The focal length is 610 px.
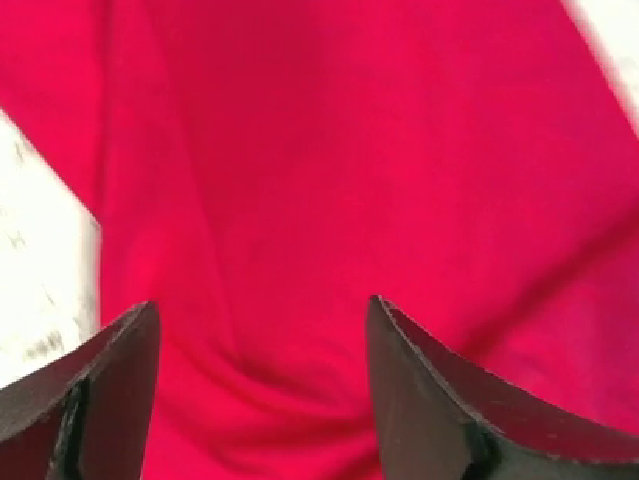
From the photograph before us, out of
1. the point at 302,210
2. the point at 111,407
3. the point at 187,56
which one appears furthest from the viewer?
the point at 302,210

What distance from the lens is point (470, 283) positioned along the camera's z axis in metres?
0.405

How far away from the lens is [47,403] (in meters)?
0.083

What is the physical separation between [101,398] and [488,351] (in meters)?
0.340

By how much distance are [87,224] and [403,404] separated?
0.818ft

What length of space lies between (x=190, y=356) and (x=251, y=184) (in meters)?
0.103

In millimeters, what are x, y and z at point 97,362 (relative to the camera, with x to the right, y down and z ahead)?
(-37, 21, 100)

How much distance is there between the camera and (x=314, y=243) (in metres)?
0.363

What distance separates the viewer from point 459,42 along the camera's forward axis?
1.288 ft

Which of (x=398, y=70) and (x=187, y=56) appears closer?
(x=187, y=56)

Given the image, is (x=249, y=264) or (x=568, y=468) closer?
(x=568, y=468)

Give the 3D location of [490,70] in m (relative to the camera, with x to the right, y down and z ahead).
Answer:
(0.110, -0.109, 0.403)

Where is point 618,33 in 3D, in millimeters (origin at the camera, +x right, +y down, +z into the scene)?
(207, -144, 441)

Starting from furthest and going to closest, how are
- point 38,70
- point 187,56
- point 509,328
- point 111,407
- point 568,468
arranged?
point 509,328
point 187,56
point 38,70
point 111,407
point 568,468

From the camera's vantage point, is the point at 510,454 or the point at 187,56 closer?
the point at 510,454

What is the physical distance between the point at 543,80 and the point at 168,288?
282 mm

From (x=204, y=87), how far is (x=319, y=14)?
83 mm

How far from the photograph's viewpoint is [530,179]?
41.9 cm

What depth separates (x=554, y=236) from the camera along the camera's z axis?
42.8cm

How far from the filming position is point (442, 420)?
8.7 cm

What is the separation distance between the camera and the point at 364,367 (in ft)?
1.245

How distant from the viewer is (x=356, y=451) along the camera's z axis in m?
0.372

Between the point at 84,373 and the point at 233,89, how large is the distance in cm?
26.6
